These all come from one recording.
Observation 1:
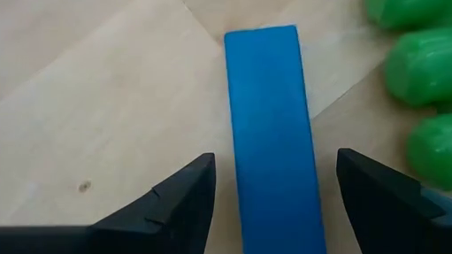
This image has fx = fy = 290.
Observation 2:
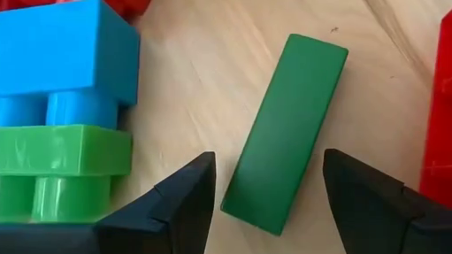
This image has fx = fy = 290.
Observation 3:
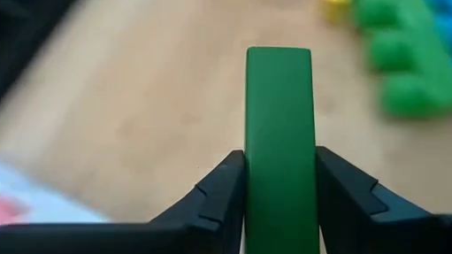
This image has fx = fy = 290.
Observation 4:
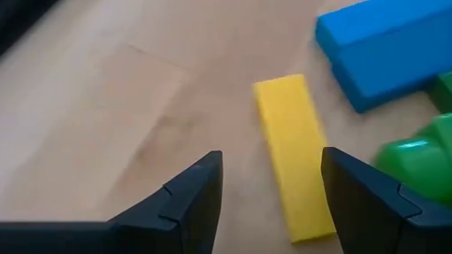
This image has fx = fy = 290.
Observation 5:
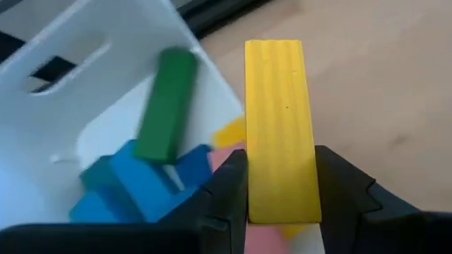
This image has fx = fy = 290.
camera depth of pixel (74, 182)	21 centimetres
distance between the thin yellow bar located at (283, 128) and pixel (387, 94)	11 centimetres
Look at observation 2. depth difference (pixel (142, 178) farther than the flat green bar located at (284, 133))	3 centimetres
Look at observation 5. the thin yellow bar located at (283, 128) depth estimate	10 centimetres
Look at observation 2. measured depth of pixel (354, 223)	8 centimetres
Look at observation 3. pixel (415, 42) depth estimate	16 centimetres
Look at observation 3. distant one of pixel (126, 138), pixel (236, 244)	pixel (126, 138)
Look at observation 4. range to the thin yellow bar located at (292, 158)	12 centimetres
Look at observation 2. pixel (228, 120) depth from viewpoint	13 centimetres
